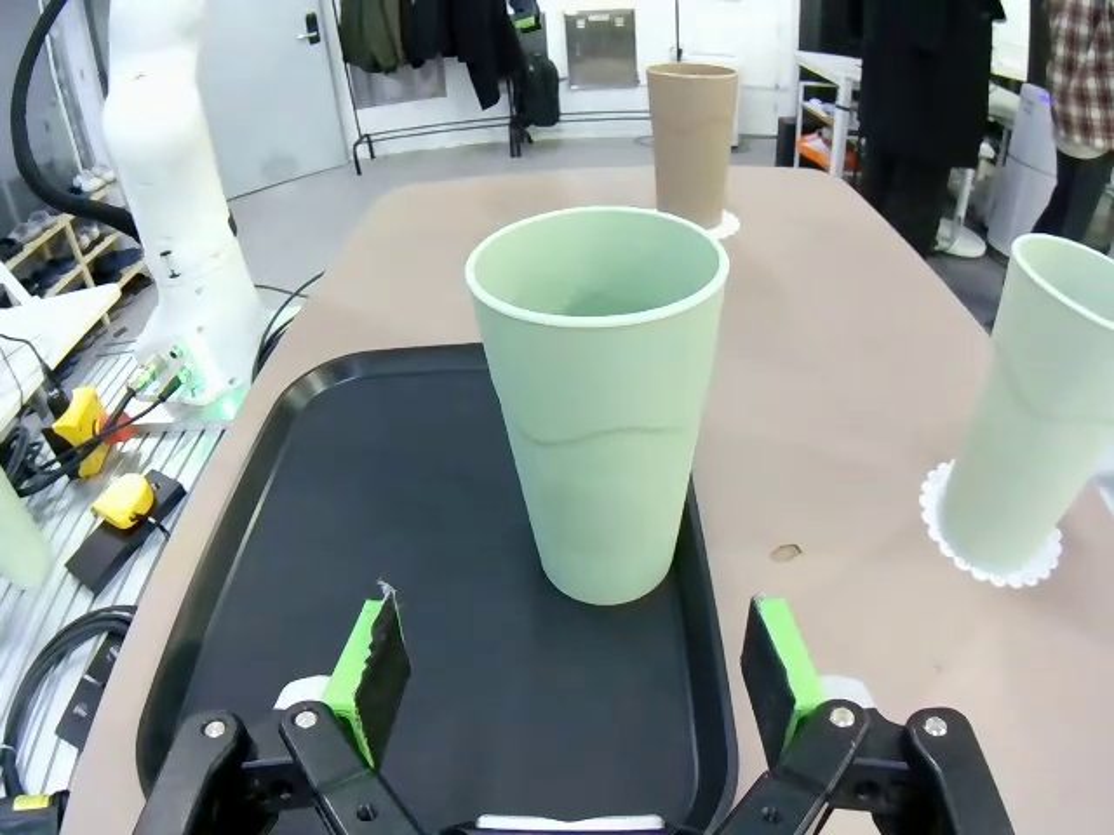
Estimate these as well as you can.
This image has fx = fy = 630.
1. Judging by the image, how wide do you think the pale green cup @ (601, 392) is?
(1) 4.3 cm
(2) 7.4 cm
(2) 7.4 cm
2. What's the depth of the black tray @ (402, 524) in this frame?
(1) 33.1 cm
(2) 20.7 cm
(1) 33.1 cm
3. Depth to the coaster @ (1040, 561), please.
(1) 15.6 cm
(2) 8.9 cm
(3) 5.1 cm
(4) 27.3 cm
(4) 27.3 cm
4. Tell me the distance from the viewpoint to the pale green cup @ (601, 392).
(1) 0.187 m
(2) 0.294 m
(1) 0.187 m
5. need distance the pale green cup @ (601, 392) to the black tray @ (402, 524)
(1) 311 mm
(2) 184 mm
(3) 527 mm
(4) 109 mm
(2) 184 mm
